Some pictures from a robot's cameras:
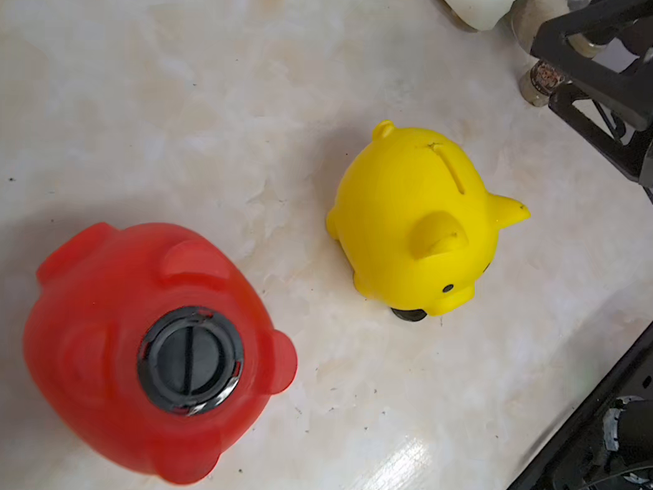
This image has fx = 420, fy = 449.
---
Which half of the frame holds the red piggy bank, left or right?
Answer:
left
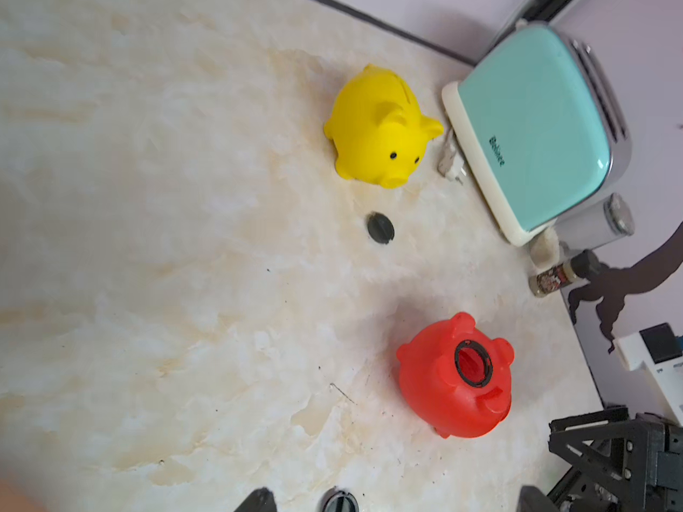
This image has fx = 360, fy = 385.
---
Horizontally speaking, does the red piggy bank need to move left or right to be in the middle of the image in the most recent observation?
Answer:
left
